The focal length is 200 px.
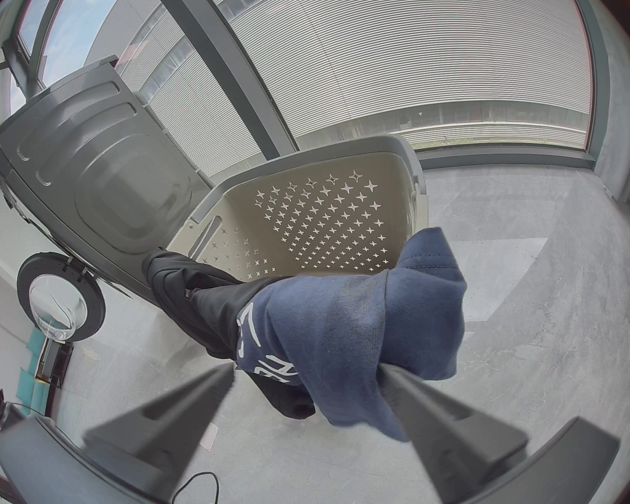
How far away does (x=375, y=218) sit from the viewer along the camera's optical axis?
13.86 inches

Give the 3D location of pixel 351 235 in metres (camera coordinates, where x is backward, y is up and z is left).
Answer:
(-0.414, 0.035, -0.077)

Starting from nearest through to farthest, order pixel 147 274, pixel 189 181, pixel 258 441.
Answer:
pixel 147 274
pixel 258 441
pixel 189 181

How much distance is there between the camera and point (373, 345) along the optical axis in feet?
0.282

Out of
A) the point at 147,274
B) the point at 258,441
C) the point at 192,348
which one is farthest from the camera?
the point at 192,348

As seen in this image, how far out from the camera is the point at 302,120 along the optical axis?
2.400 ft

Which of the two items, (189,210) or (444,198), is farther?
(444,198)

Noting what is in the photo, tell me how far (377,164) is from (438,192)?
20.00 inches

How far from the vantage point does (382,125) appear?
0.697m

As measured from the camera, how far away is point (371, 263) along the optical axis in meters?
0.467

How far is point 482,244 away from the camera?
0.444 m

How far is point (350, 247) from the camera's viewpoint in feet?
1.481

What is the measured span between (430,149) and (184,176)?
3.005 feet

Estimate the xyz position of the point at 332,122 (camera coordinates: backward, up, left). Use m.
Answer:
(-0.723, 0.530, -0.077)

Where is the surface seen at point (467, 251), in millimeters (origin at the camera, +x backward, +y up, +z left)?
(-454, 7, -410)

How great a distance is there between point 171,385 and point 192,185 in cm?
70.5

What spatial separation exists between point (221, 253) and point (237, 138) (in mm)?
609

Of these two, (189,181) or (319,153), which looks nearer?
(319,153)

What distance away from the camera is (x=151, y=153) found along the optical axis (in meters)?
0.383

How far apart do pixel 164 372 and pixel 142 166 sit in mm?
736

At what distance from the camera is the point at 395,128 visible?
2.272 ft

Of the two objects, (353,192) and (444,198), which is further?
(444,198)

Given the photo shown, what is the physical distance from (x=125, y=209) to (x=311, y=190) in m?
0.429
